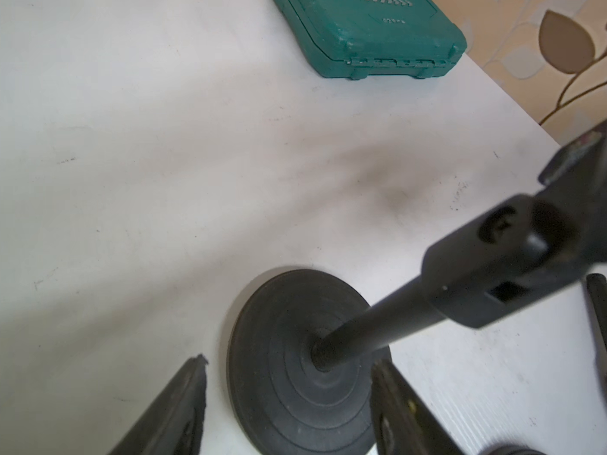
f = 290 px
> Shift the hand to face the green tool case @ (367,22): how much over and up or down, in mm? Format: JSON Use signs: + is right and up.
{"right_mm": 92, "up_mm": 120}
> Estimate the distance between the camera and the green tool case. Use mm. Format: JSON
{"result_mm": 344}
